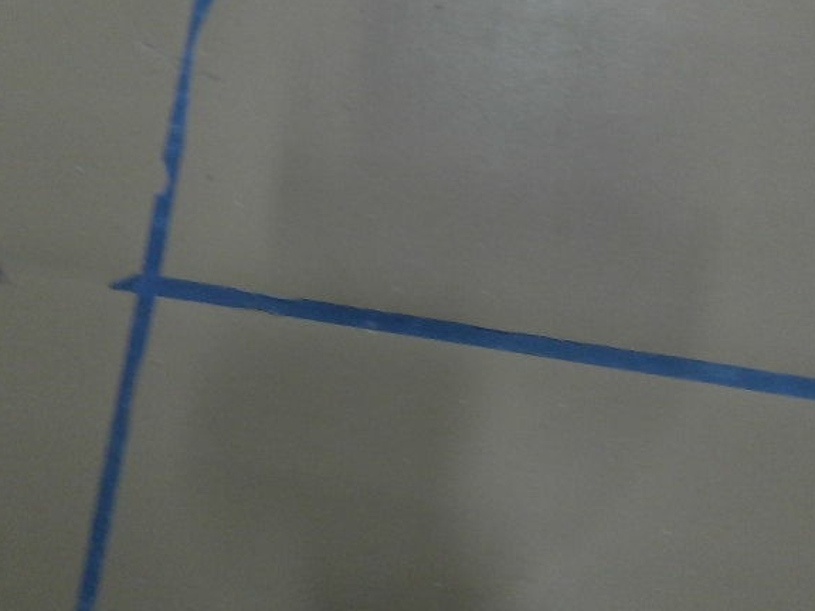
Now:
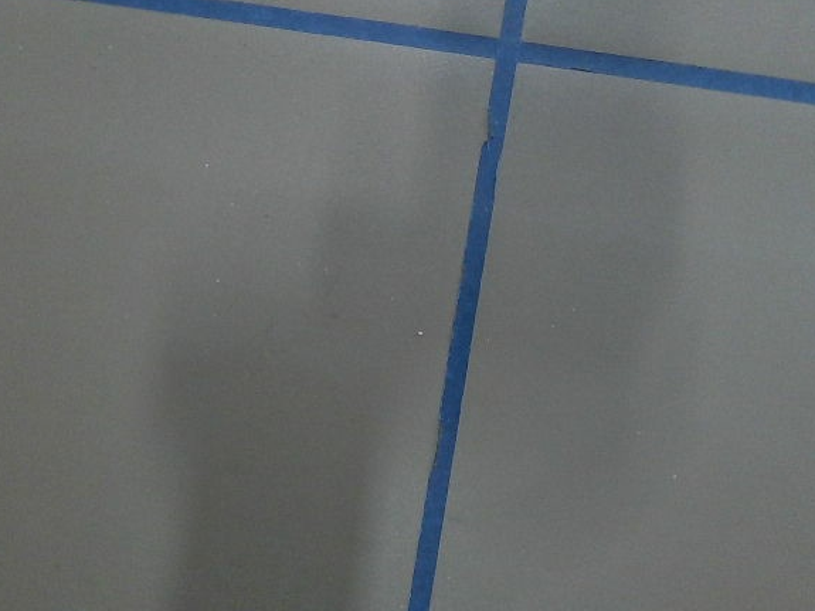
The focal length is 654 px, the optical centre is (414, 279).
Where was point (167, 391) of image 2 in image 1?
out of view
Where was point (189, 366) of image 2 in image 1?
out of view
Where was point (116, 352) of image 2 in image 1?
out of view
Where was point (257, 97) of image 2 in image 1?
[715, 457]
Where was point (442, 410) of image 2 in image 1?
out of view
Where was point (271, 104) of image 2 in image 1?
[730, 464]
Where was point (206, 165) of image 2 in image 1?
[663, 528]
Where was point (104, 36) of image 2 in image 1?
[553, 391]
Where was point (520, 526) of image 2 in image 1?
out of view
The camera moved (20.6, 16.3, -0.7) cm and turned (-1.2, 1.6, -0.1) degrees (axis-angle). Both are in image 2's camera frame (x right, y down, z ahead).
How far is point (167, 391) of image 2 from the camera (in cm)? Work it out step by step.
Match in image 1: out of view, so can't triangulate
Depth by eye ≈ 31.3 cm
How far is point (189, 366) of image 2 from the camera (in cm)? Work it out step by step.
Match in image 1: out of view, so can't triangulate
Depth by eye ≈ 31.3 cm
